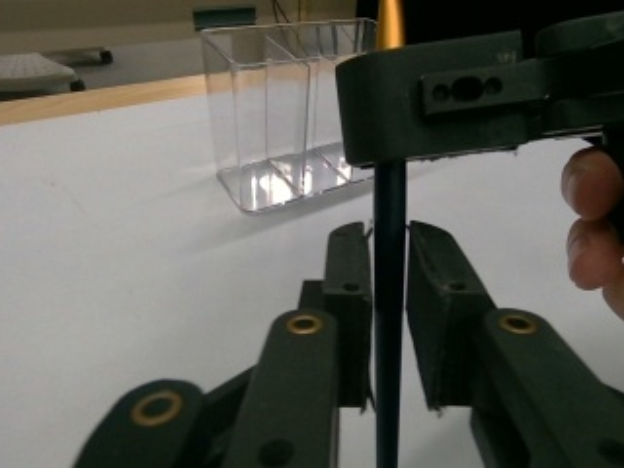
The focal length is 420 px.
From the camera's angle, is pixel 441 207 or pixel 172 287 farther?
pixel 441 207

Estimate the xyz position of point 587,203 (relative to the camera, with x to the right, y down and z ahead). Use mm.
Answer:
(82, -9, 120)

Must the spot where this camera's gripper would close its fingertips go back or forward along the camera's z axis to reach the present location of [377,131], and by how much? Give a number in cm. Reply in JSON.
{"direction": "back", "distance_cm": 2.1}

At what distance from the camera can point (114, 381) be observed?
0.644 ft

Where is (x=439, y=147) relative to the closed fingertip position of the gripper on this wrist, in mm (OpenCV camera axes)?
(10, -26, -22)

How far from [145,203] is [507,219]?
0.256m

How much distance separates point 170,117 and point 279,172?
158 mm

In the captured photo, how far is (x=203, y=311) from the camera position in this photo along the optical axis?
0.747ft

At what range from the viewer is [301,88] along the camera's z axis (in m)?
0.246

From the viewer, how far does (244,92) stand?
0.761 ft

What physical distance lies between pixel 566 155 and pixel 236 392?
41.3 cm

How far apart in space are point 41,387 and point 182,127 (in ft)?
0.780

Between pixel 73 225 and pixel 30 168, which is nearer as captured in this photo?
pixel 73 225

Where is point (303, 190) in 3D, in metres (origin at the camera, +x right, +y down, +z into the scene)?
(-0.006, -0.031, 0.298)

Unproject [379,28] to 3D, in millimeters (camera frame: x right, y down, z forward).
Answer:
(14, -42, 86)

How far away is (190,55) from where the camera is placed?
6.800ft

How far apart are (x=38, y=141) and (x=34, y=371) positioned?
8.38 inches

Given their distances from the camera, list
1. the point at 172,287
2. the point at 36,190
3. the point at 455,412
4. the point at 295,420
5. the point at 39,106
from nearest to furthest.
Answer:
the point at 295,420, the point at 455,412, the point at 172,287, the point at 36,190, the point at 39,106

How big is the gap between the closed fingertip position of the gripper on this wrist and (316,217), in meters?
0.180

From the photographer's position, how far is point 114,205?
0.288 metres

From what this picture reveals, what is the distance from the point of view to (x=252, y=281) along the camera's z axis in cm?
24.5

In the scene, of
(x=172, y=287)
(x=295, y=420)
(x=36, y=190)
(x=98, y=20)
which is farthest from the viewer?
(x=98, y=20)

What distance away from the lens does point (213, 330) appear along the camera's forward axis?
0.219 m

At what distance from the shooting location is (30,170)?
31.2cm

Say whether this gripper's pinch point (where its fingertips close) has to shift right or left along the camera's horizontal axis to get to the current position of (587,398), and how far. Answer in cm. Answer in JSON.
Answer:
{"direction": "right", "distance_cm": 1.8}

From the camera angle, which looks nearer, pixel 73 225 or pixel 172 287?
pixel 172 287
